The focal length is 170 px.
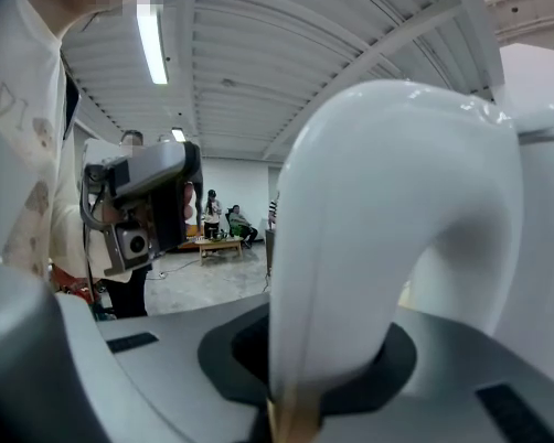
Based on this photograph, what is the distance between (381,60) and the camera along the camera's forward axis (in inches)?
44.66

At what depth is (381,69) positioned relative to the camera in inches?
56.46

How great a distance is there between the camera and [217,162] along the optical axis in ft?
16.827

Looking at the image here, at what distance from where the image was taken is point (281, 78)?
195.2 cm

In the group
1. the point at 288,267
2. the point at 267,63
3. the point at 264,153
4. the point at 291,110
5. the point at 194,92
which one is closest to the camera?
the point at 288,267

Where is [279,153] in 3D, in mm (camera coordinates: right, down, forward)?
(44, -2203, 5179)

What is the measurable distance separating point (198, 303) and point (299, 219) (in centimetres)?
246.9

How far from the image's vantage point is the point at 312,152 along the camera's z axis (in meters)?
0.078

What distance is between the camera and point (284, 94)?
90.87 inches

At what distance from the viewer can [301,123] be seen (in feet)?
9.677

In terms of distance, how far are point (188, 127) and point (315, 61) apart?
3.072 meters

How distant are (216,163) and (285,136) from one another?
2584mm

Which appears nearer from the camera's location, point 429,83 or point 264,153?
point 429,83

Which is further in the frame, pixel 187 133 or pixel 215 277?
pixel 187 133

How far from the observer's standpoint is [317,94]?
2230mm

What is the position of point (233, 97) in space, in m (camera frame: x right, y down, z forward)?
(-0.817, -2.060, 2.407)

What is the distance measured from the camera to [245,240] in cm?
519.9

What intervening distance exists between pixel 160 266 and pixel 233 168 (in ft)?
11.450

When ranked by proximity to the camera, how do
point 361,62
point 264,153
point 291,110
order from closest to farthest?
point 361,62 → point 291,110 → point 264,153

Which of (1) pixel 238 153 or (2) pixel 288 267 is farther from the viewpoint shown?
(1) pixel 238 153

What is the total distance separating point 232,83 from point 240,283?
3.116 metres

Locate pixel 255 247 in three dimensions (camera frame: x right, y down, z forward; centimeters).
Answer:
(-66.1, 79.0, 512.7)

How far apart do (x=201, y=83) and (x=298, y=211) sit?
3061 mm
